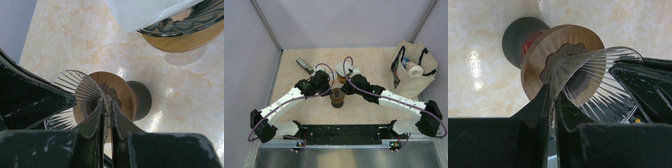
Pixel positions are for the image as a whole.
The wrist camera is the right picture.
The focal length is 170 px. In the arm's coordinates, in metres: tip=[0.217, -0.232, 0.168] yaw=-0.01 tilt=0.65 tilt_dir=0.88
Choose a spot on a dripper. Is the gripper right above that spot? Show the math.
Dripper: pixel (595, 76)
Spot straight below the gripper: (543, 81)
Offset right in the picture ~ 0.058 m
Offset up in the picture ~ -0.003 m
Picture right, in the arm's axes = (cos(yaw), sin(yaw)) = (cos(-0.01), sin(-0.01)) = (1.000, -0.010)
Picture up, in the arm's axes = (-sin(yaw), cos(yaw)) = (0.010, 1.000)
Move = offset right * picture right + offset up * picture up = 0.058 * (1.000, -0.010) + (-0.003) * (0.010, 1.000) = (0.058, -0.004) m
Goal = tip + move = (0.217, -0.232) + (0.058, -0.004) = (0.275, -0.236) m
Distance to move = sqrt(0.058**2 + (-0.004)**2) = 0.058 m
Lined up (within 0.02 m)? 0.058 >= 0.02, so no
